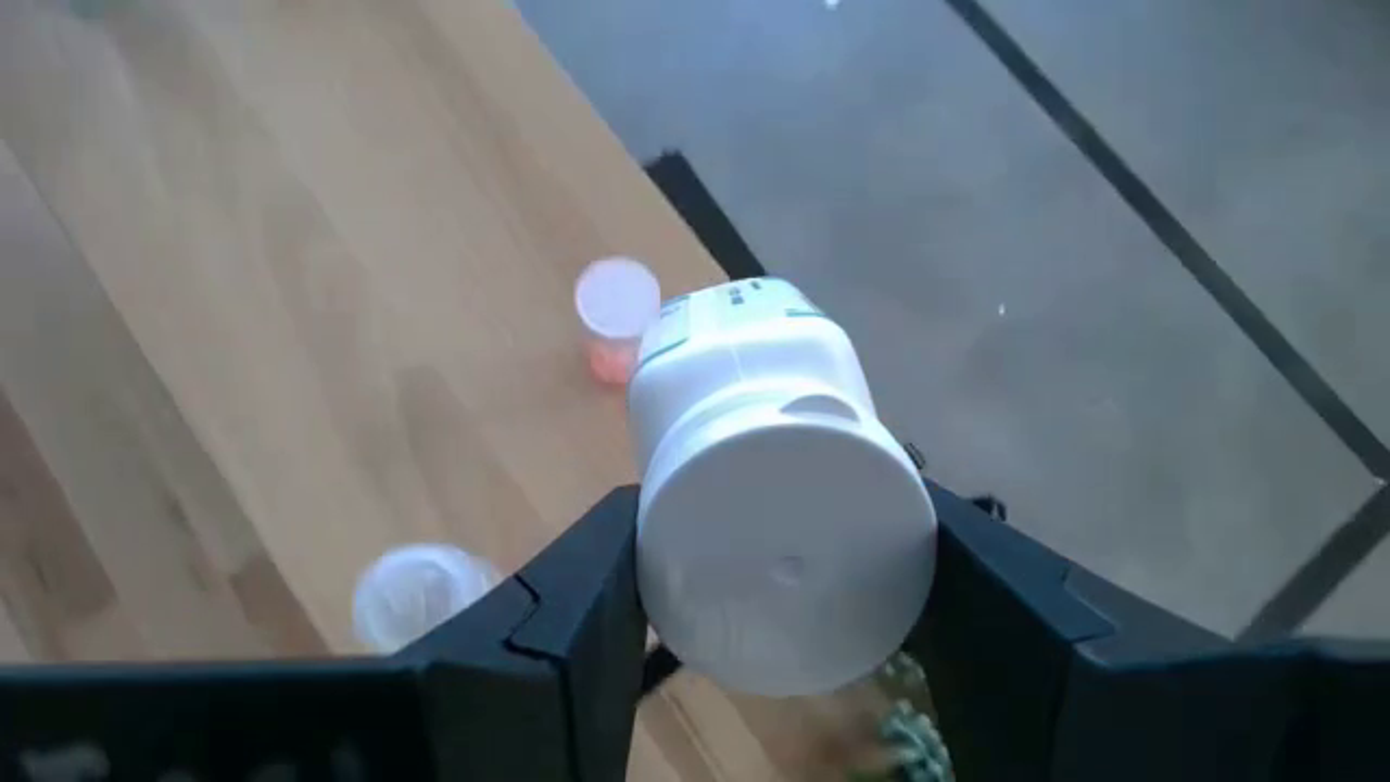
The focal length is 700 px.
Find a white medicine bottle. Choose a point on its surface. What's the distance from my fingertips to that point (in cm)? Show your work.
Where the fingertips would meet: pixel (776, 511), depth ≈ 10.9 cm
White medicine bottle: pixel (774, 470), depth ≈ 8.4 cm
Forward = object depth − fingertip depth = 8.4 − 10.9 = -2.5 cm
Right of the fingertips ≈ -0.3 cm
Down from the fingertips ≈ -0.9 cm
Distance = √(forward² + right² + down²) = √((-2.5)² + (-0.3)² + (-0.9)²) = 2.7 cm
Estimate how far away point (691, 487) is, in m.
0.08
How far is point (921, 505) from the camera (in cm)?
8.5
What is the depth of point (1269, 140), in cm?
166.3
